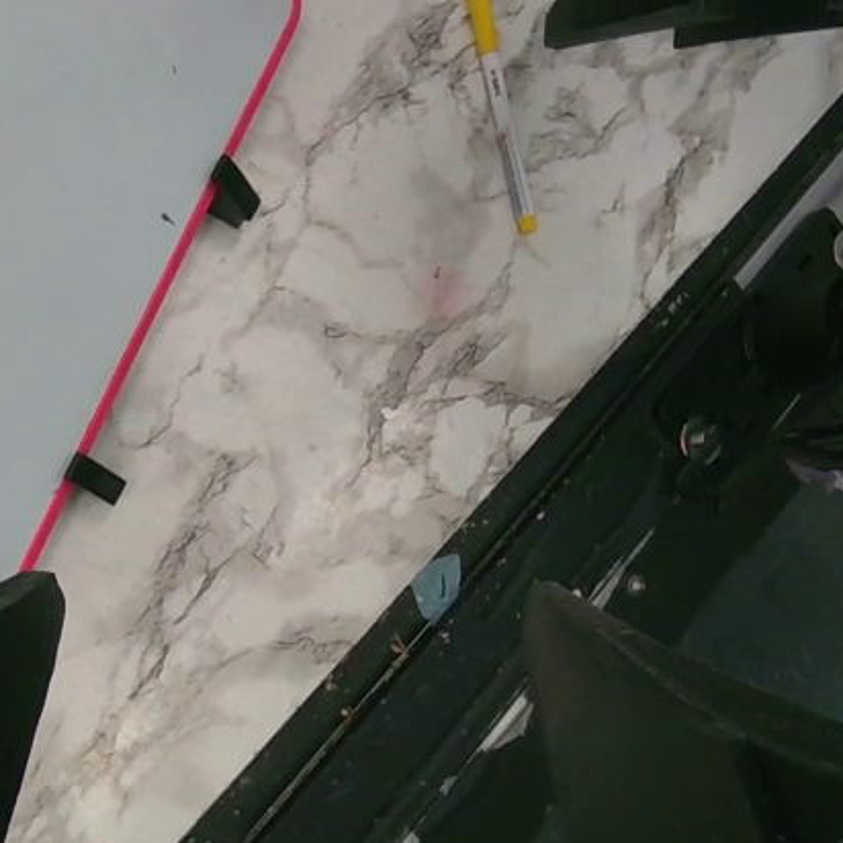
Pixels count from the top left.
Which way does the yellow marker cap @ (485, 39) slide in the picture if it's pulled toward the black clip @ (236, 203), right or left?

left

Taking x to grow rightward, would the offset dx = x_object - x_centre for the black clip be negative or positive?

negative

